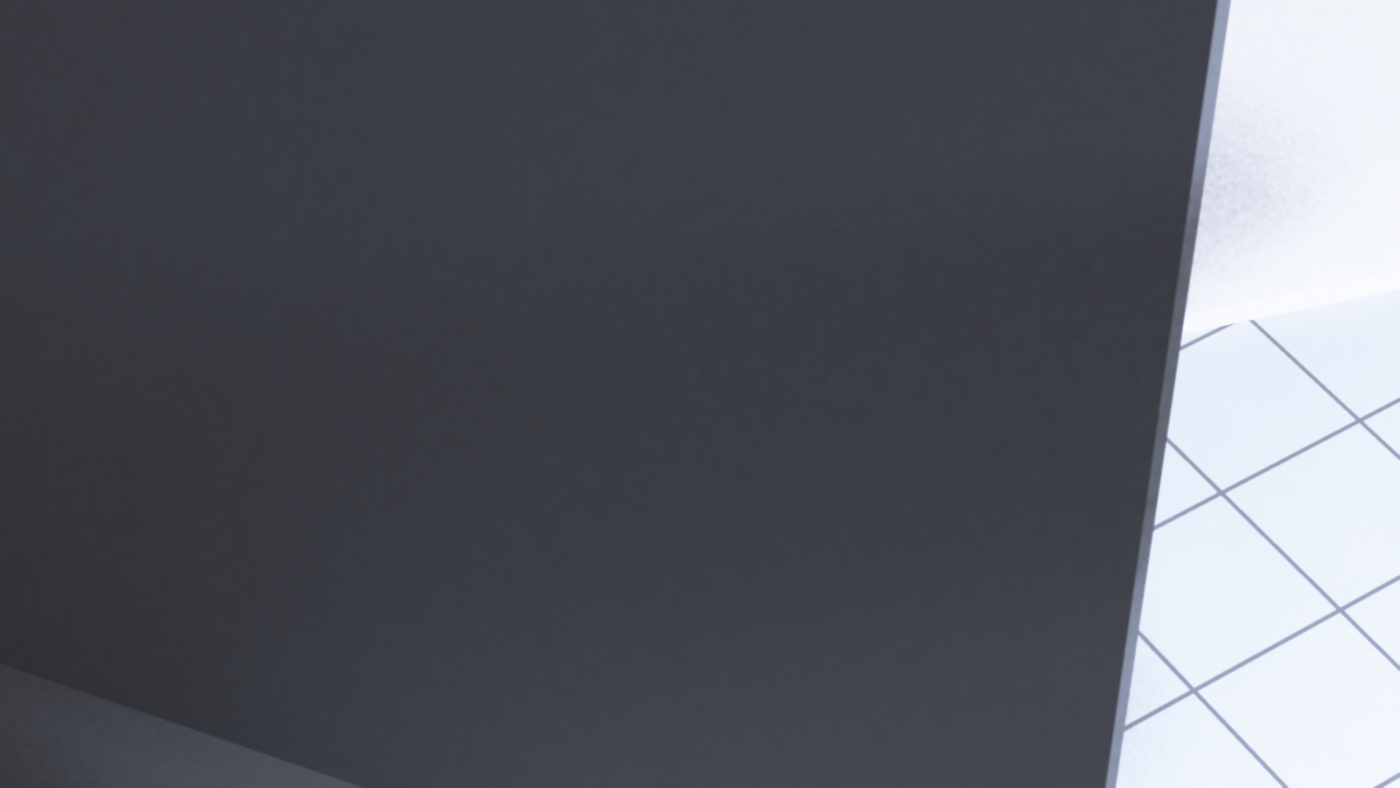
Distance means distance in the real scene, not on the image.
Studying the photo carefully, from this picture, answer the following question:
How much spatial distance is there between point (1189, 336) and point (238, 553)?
30.7 centimetres

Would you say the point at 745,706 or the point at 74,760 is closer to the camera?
the point at 745,706

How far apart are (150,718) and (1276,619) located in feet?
0.796

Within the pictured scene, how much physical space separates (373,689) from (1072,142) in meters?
0.190

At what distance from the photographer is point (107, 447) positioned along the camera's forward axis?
49.6cm

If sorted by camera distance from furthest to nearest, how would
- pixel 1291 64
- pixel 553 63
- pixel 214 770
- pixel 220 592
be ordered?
pixel 1291 64 → pixel 214 770 → pixel 220 592 → pixel 553 63

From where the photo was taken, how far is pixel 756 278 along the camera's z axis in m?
0.410

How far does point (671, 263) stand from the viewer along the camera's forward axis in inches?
16.32

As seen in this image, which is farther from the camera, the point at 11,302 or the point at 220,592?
the point at 220,592

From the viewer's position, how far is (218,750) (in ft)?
2.126

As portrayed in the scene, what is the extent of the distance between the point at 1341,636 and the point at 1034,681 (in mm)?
251

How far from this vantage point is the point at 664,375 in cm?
43.1

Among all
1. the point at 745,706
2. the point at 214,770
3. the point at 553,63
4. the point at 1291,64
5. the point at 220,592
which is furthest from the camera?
the point at 1291,64

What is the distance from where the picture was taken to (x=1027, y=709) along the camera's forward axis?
0.451 m

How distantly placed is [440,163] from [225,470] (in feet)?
0.297

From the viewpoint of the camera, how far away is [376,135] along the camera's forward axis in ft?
1.377

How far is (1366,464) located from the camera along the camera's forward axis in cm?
71.3

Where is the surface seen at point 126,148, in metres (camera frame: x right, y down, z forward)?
(-0.081, -0.035, 0.442)

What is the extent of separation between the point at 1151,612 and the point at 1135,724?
0.102 ft

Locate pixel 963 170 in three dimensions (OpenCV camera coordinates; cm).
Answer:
(3.2, -2.7, 38.2)

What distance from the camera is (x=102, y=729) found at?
25.67 inches

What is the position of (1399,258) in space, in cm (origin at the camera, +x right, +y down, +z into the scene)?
(16.7, -3.2, 75.0)
